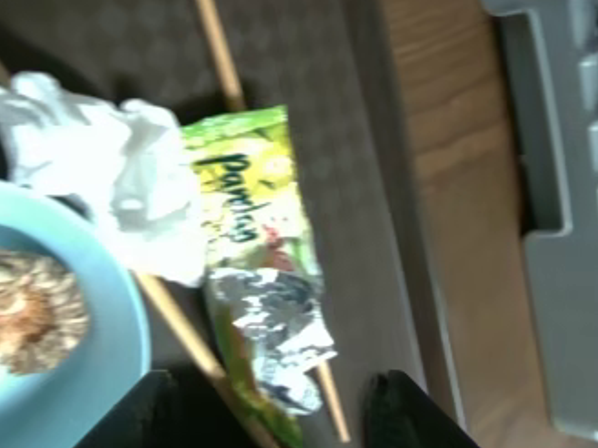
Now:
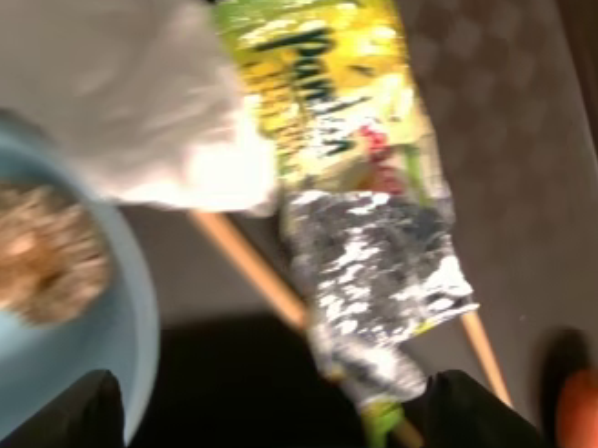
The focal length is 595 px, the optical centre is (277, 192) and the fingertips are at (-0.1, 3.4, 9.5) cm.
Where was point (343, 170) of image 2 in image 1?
[250, 253]
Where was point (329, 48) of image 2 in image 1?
[246, 167]
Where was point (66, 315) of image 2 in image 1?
[48, 365]
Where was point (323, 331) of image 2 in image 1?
[252, 365]
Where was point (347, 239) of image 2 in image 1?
[249, 304]
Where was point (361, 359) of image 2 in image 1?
[280, 384]
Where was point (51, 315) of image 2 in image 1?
[37, 365]
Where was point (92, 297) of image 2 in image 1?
[70, 349]
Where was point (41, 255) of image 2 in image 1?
[28, 315]
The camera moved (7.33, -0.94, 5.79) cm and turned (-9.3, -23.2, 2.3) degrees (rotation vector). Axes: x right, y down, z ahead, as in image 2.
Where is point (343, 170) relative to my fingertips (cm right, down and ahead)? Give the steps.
Same point in image 1: (250, 253)
Lens distortion: small
Corrected for the turn = (250, 253) rotated by (9.3, 23.2, -2.3) degrees = (501, 152)
Disparity in x = 501 - 343 = 158 px
Pixels from centre = 501 - 277 = 224 px
Depth = (focal length * move right - pixels from centre * move ahead) / disparity = (595 * 7.33 - 224 * 5.79) / 158 = (4361.35 - 1296.96) / 158 = 3064.39 / 158 = 19.4 cm
Right of the camera = (x - centre x) * depth / focal length = (343 - 277) * 19.4 / 595 = 2.2 cm
Down from the camera = (y - centre y) * depth / focal length = (170 - 192) * 19.4 / 595 = -0.7 cm
From the fingertips = (right, down, depth) - fingertips = (2.2, -0.7, 19.4) - (-0.1, 3.4, 9.5) = (2.3, -4.1, 9.9) cm
Between the fingers? no
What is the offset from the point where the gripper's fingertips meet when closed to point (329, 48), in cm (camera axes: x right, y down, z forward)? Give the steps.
Same point in image 1: (246, 167)
Lens distortion: small
Corrected for the turn = (246, 167) rotated by (9.3, 23.2, -2.3) degrees = (495, 59)
Disparity in x = 495 - 329 = 166 px
Pixels from centre = 495 - 277 = 218 px
Depth = (focal length * move right - pixels from centre * move ahead) / disparity = (595 * 7.33 - 218 * 5.79) / 166 = (4361.35 - 1262.22) / 166 = 3099.13 / 166 = 18.7 cm
Right of the camera = (x - centre x) * depth / focal length = (329 - 277) * 18.7 / 595 = 1.6 cm
Down from the camera = (y - centre y) * depth / focal length = (48 - 192) * 18.7 / 595 = -4.5 cm
From the fingertips = (right, down, depth) - fingertips = (1.6, -4.5, 18.7) - (-0.1, 3.4, 9.5) = (1.7, -7.9, 9.2) cm
Between the fingers? no
